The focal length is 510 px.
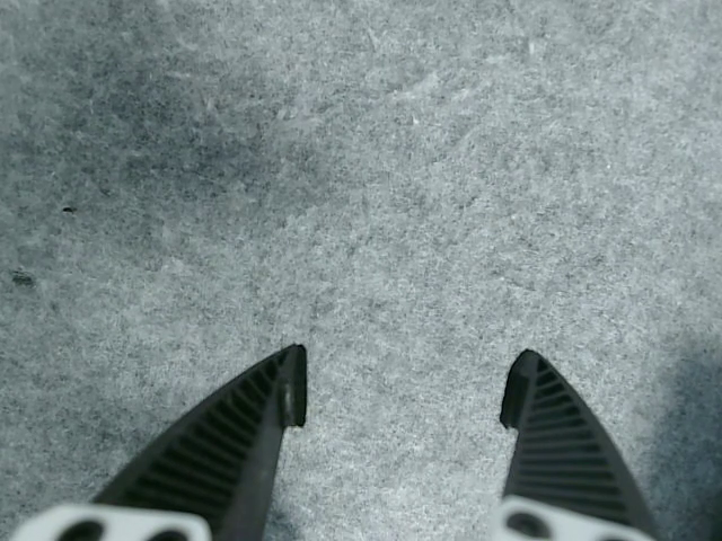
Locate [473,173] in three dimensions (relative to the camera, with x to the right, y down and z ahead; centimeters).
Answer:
(4.5, -4.2, 21.7)

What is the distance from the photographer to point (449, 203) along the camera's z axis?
0.217 m

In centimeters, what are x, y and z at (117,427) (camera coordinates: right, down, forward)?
(-10.1, 6.3, 20.5)

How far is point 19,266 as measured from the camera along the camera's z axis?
0.661ft

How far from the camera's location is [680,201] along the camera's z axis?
22.5cm

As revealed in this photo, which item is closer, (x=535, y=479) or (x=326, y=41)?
(x=535, y=479)

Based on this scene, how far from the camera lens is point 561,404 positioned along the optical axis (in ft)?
0.335

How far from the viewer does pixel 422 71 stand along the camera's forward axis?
0.214m

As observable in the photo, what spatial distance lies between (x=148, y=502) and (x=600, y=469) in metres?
0.073

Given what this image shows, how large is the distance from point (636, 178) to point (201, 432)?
20.8cm

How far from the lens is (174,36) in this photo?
0.675 ft

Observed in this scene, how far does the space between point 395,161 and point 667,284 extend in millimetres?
131

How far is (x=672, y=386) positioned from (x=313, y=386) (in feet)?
0.518

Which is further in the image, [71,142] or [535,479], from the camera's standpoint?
[71,142]

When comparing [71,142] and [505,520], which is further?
[71,142]

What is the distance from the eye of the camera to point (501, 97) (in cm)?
21.7

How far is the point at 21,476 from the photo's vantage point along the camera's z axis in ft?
0.665

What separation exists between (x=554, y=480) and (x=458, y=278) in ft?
0.449

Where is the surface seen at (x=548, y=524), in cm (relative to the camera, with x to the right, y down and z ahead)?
(2.6, 3.6, 7.3)

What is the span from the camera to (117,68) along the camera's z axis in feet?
0.670

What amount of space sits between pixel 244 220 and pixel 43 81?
0.314 ft
